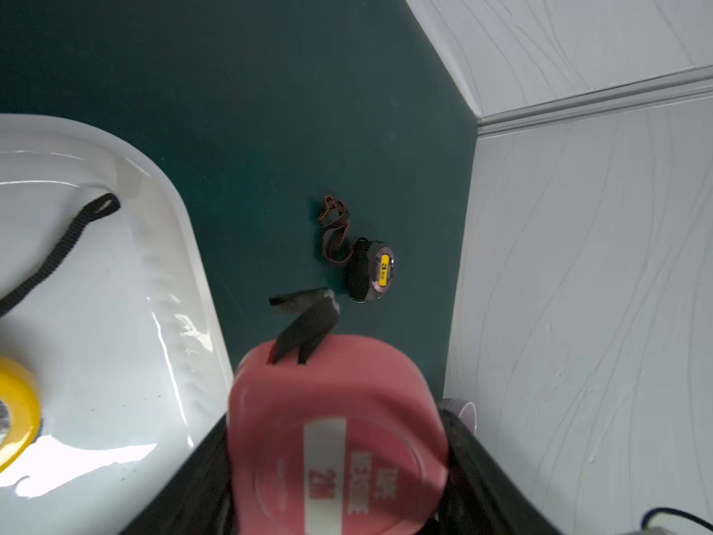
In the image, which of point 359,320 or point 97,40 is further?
point 359,320

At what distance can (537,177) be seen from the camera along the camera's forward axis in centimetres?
58.4

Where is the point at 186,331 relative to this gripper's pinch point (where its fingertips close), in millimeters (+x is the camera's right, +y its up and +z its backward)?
(-110, 8, -101)

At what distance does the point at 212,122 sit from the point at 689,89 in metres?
0.702

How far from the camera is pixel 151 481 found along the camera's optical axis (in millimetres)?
203

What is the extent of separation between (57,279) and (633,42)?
717 mm

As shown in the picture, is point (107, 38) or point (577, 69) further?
point (577, 69)

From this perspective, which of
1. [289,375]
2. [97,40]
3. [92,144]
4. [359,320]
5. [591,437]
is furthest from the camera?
[591,437]

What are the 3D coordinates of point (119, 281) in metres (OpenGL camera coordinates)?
(-0.148, -0.008, -0.179)

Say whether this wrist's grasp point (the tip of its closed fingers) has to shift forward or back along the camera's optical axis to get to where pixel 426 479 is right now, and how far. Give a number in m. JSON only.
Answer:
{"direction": "back", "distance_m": 0.023}

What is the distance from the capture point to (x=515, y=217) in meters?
0.594

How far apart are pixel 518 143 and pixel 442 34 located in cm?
26.3

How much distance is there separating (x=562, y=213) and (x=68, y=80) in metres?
0.664

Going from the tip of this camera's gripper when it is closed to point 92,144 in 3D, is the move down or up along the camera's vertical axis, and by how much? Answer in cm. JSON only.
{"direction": "up", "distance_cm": 10.0}

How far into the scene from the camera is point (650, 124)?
512mm

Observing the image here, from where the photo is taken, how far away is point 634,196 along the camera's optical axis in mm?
512

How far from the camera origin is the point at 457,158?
1.762 ft

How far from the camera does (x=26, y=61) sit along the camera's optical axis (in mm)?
142

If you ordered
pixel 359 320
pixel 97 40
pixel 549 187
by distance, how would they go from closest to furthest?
pixel 97 40, pixel 359 320, pixel 549 187

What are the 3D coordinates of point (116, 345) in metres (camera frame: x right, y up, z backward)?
(-0.151, -0.046, -0.181)

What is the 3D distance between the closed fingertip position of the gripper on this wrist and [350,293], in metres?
0.243

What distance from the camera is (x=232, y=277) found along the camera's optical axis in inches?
9.30

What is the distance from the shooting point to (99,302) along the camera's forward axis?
0.567 ft

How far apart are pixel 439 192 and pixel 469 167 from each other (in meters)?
0.135

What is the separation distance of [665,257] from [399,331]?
428mm

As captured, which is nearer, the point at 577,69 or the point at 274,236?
the point at 274,236

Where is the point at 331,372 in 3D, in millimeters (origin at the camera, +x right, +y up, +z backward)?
(-6, -23, -70)
